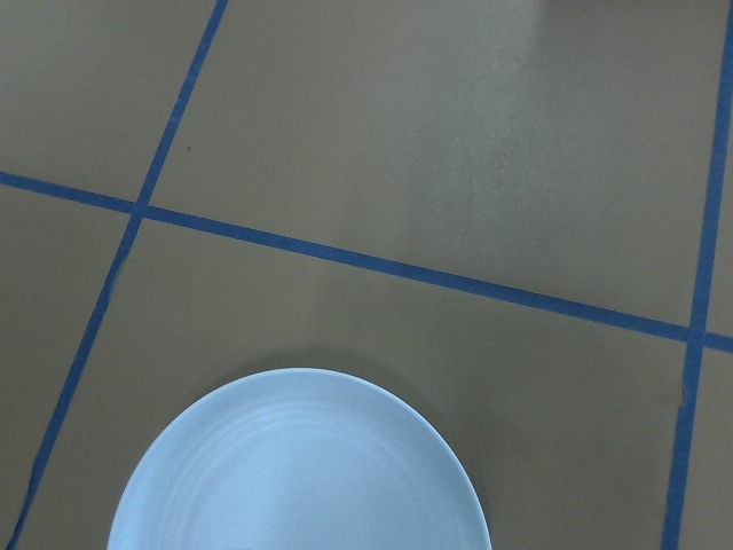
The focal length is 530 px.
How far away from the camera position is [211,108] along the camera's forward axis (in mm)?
419

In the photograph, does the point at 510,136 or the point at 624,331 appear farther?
the point at 510,136

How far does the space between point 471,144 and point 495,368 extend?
0.535 ft

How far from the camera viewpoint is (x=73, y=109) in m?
0.43

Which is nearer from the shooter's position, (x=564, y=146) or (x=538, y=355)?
(x=538, y=355)

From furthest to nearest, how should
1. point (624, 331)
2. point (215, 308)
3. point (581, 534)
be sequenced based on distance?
point (215, 308) → point (624, 331) → point (581, 534)

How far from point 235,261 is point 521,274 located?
203 millimetres

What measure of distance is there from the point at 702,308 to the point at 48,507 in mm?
454

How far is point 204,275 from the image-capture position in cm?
38.5

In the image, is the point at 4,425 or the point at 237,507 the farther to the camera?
the point at 4,425

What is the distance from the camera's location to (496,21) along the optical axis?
0.41m

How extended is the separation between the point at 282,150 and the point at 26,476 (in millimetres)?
290

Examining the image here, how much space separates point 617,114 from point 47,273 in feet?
1.44

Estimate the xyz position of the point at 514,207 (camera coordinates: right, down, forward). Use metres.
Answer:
(0.104, -0.046, 0.376)

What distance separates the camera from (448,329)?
1.181 feet

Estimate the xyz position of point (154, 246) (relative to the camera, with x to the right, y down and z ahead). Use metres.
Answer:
(-0.159, -0.020, 0.394)

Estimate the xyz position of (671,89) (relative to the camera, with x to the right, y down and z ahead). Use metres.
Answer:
(0.223, -0.135, 0.388)

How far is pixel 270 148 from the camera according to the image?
0.41 meters

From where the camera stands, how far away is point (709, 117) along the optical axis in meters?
0.38

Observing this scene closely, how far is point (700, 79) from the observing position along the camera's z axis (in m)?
0.39

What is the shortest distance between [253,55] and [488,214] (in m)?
0.23

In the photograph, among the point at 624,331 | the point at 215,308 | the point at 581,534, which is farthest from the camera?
the point at 215,308

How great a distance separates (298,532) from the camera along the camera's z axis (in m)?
0.33
